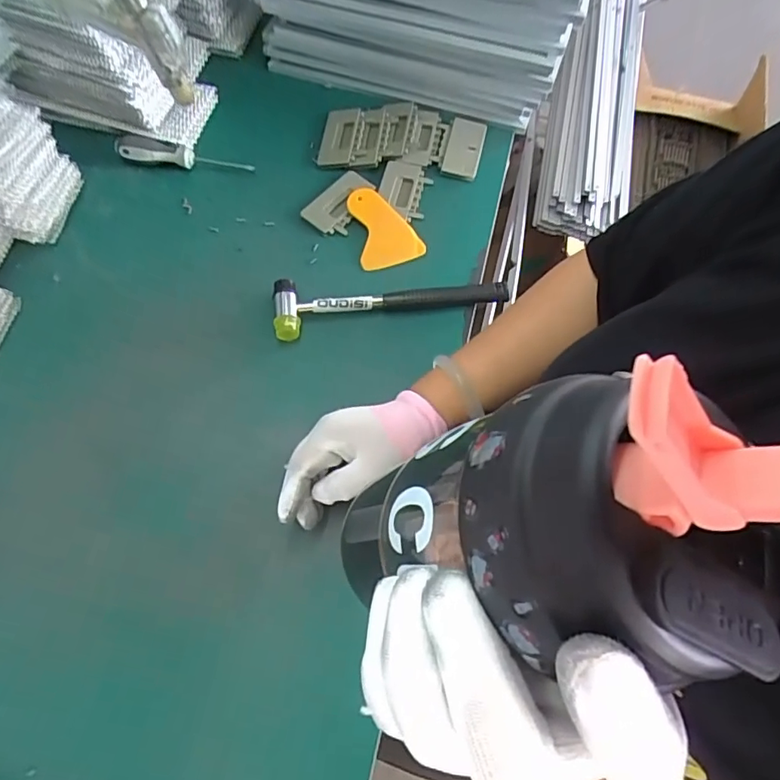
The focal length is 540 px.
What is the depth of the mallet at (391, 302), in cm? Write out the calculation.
Endpoints: (273, 301), (507, 301)
True size ~ 24.3 cm
Size in pixels = 507 - 273 = 234 px
Distance = focal length * true size / size in pixels = 540 * 24.3 / 234 = 56.1 cm
